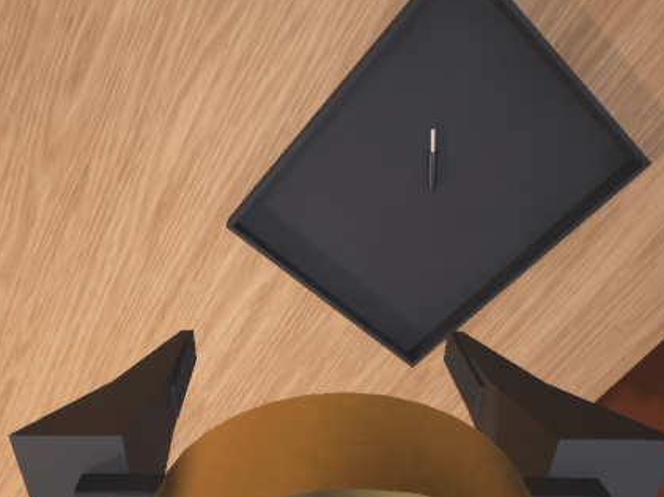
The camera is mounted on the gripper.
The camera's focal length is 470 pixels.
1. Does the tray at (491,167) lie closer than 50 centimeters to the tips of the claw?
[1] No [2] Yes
2
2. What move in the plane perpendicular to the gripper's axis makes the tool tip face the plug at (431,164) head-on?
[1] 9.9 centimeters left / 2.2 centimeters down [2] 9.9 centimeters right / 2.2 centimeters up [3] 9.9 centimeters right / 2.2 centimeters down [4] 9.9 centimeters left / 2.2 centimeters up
2
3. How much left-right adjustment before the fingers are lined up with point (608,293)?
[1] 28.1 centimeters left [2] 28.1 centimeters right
2
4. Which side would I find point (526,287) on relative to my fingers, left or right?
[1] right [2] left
1
